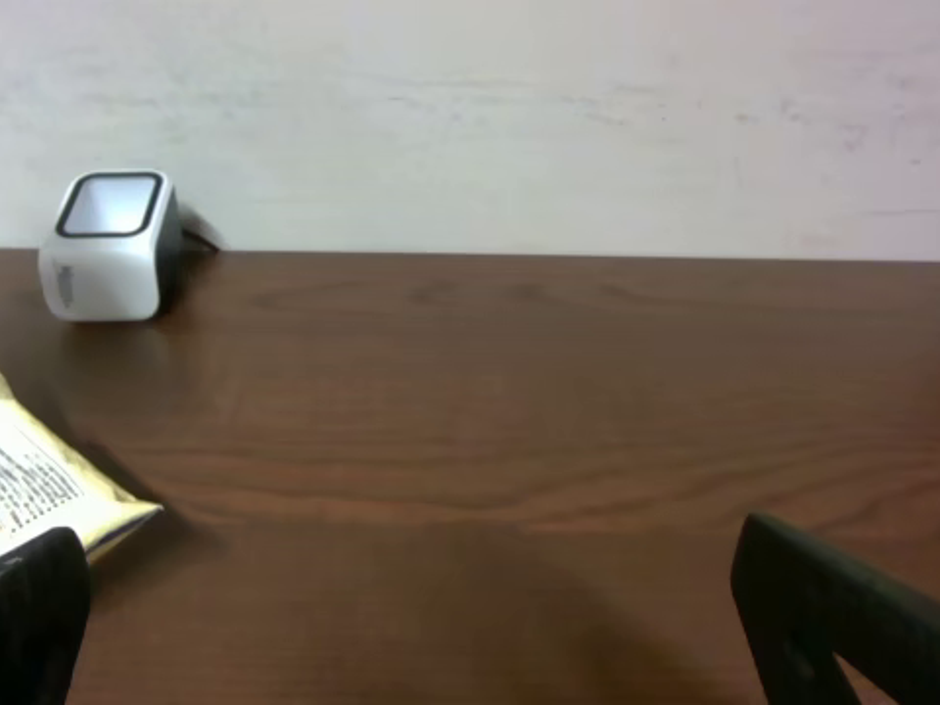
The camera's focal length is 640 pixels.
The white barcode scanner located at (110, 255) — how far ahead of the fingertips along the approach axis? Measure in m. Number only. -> 0.380
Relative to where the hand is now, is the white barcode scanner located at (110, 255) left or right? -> left
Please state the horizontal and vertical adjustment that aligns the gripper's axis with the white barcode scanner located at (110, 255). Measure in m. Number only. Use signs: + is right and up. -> -0.214, -0.059
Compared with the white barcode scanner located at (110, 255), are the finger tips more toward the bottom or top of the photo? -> bottom
